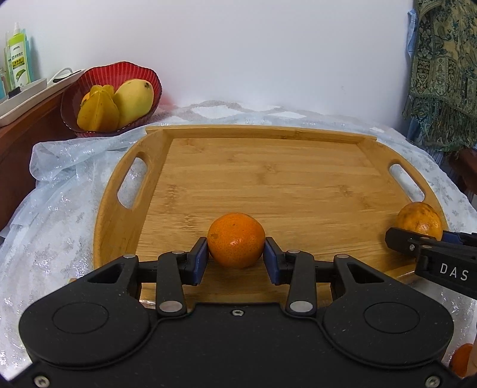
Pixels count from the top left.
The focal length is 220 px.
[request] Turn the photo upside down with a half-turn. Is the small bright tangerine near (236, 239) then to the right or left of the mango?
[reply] Left.
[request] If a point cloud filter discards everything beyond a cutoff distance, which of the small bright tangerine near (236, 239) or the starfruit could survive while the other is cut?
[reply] The small bright tangerine.
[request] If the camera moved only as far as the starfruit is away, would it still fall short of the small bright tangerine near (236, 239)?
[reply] No.
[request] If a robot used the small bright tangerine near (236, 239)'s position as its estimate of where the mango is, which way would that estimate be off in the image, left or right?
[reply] Right.
